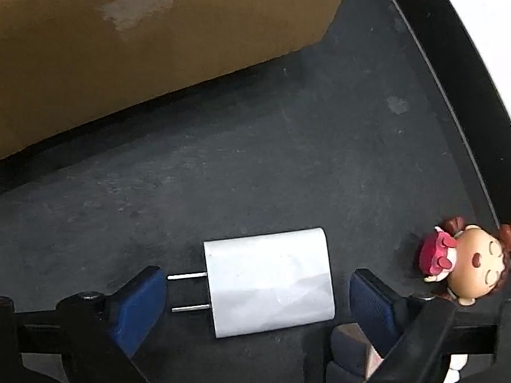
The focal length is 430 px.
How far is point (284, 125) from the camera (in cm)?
19.5
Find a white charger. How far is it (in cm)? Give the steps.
Pixel: (269, 290)
Endpoints: (208, 290), (331, 275)
Size in the image = sqrt((331 - 208)**2 + (290 - 275)**2) = 124 px
True size ~ 4.8 cm
Distance from the camera = focal length * true size / size in the image = 430 * 4.8 / 124 = 16.6 cm
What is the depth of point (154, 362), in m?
0.16
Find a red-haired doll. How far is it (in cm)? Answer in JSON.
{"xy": [474, 262], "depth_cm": 16.8}
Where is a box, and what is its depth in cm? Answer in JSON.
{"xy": [74, 41], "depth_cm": 10.3}
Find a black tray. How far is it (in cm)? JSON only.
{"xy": [303, 151], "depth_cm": 19.4}
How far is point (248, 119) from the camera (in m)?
0.19
